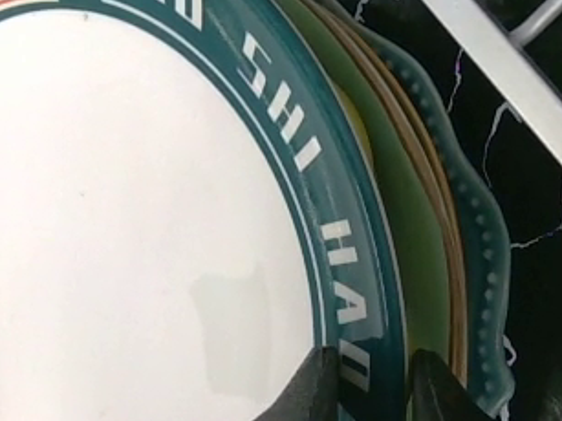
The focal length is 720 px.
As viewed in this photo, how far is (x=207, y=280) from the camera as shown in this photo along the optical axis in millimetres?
177

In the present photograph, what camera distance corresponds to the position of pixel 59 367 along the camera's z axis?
0.208 meters

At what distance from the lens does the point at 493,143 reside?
0.186 meters

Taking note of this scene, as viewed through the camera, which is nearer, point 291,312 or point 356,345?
point 356,345

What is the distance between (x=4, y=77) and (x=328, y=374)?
0.402 feet

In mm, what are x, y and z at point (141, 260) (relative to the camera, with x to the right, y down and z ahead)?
(-35, 13, 188)

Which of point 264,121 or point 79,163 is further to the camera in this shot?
point 79,163

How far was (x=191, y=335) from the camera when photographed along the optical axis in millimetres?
183

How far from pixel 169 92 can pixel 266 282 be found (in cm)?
4.9

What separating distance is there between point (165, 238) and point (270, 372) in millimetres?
42

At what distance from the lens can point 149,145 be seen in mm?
179

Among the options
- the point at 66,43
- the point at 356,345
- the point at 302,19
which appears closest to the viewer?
the point at 356,345

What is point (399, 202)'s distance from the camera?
0.479 ft

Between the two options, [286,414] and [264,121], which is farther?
[264,121]

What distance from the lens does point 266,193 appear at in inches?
6.33

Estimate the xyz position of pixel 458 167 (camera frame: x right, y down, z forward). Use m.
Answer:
(0.041, -0.010, 0.165)

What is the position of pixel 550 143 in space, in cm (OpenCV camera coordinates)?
(4.3, -1.1, 11.2)

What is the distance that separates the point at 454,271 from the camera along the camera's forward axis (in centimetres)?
14.7

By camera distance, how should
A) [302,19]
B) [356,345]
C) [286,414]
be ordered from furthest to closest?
1. [302,19]
2. [356,345]
3. [286,414]

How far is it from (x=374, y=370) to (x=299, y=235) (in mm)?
36

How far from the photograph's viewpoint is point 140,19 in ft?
0.549
